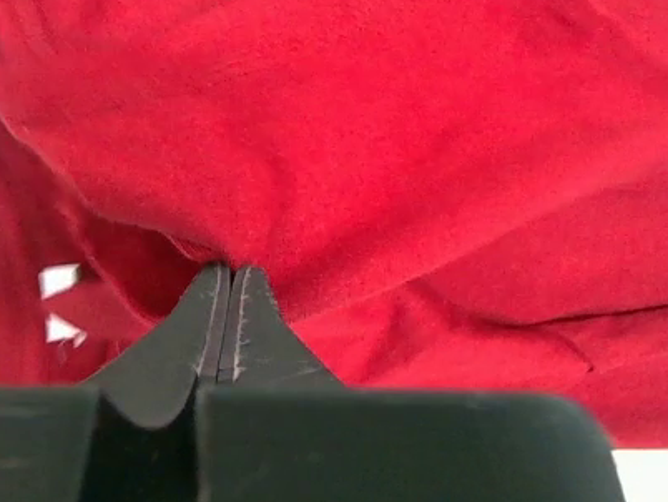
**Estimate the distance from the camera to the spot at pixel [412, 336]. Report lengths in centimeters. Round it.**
25 centimetres.

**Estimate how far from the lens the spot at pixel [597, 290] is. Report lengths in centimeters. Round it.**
28 centimetres.

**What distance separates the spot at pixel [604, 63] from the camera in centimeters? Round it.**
21 centimetres.

